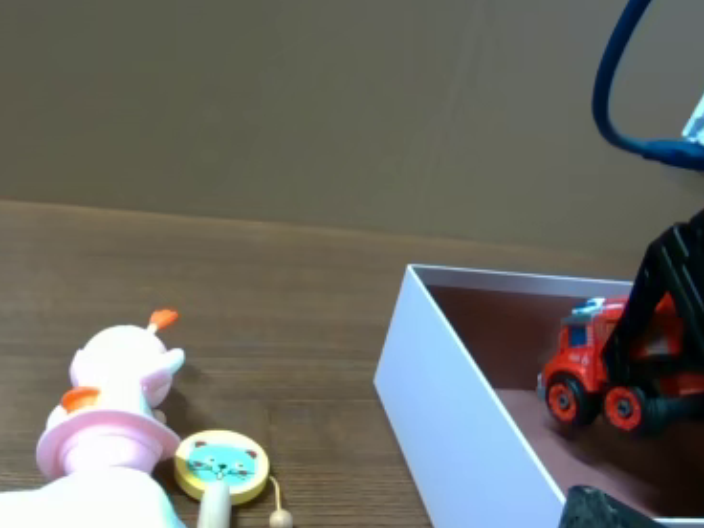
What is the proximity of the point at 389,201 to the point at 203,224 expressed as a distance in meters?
0.193

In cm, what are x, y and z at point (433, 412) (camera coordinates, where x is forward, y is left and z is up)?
(33.5, -4.2, -7.9)

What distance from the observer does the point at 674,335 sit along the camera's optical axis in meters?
0.327

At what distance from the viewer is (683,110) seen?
26.82 inches

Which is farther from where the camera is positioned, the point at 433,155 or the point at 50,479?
the point at 433,155

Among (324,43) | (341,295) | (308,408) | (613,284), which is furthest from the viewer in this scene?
(324,43)

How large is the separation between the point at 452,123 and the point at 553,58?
10.8 centimetres

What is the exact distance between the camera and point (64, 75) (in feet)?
1.725

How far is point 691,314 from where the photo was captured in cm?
29.2

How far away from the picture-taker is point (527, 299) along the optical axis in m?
0.415

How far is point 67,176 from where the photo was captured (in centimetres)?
56.7

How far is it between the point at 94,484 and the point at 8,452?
0.421 feet

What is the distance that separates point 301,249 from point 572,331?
0.275 meters

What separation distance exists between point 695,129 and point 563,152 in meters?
0.341

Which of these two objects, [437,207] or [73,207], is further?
[437,207]

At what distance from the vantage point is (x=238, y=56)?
1.819 feet

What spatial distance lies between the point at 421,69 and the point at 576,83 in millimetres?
157

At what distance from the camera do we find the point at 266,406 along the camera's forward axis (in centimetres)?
37.8

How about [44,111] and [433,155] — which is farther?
[433,155]

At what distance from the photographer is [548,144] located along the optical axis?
2.193 ft

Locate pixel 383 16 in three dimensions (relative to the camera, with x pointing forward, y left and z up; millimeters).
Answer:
(569, -25, 218)

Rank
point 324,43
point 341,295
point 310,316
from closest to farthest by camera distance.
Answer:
1. point 310,316
2. point 341,295
3. point 324,43

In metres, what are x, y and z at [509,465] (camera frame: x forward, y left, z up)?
(0.263, -0.064, -0.083)
